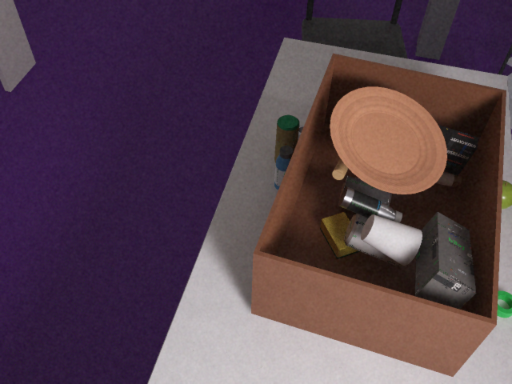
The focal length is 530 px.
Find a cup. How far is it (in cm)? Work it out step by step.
Position in the image: (392, 238)
Opposite edges: (361, 231), (418, 249)
Size in pixels = sqrt((418 - 361)^2 + (249 - 231)^2) = 60 px
Real size: about 10.9 cm
Distance from the camera = focal length * real size / size in pixels = 530 * 10.9 / 60 = 96.3 cm
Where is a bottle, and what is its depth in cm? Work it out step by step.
Position in the image: (367, 206)
Opposite edges: (341, 195), (400, 220)
Size in pixels = sqrt((400 - 341)^2 + (220 - 195)^2) = 64 px
Real size: about 12.9 cm
Distance from the camera = focal length * real size / size in pixels = 530 * 12.9 / 64 = 106.8 cm
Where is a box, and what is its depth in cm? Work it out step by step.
Position in the image: (445, 263)
Opposite edges: (416, 259), (472, 261)
Size in pixels = sqrt((472 - 416)^2 + (261 - 259)^2) = 56 px
Real size: about 9.9 cm
Distance from the camera = focal length * real size / size in pixels = 530 * 9.9 / 56 = 93.7 cm
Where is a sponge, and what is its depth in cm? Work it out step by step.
Position in the image: (336, 234)
Opposite edges: (332, 215), (345, 256)
Size in pixels = sqrt((345 - 332)^2 + (256 - 215)^2) = 43 px
Real size: about 9.6 cm
Distance from the camera = focal length * real size / size in pixels = 530 * 9.6 / 43 = 118.3 cm
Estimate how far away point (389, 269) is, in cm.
113.7
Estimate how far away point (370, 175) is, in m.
1.083
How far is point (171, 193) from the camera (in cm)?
230.7
